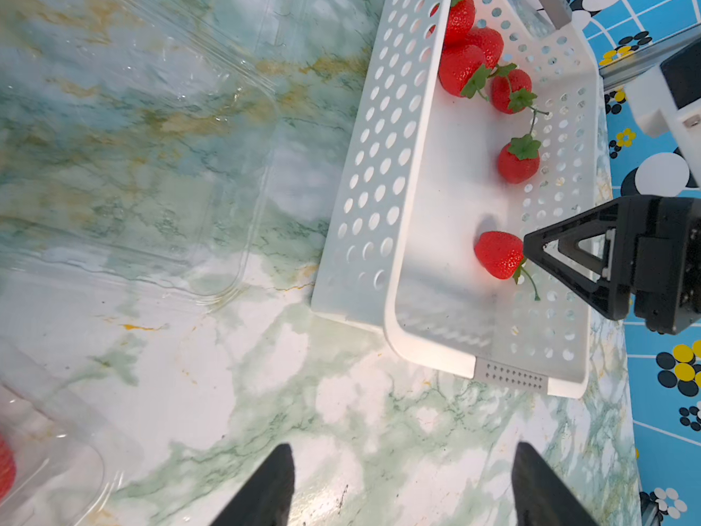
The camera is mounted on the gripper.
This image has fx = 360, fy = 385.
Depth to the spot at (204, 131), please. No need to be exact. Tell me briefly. 19 centimeters or so.
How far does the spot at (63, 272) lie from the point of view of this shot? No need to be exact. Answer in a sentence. I'd estimate 16 centimeters.
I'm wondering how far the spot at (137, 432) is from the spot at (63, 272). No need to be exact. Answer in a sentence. It comes to 7 centimeters.
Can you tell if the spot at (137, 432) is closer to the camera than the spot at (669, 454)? Yes.
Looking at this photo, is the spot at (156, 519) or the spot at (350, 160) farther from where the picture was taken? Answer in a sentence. That's the spot at (350, 160).
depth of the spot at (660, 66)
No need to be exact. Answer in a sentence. I'd say 18 centimeters.
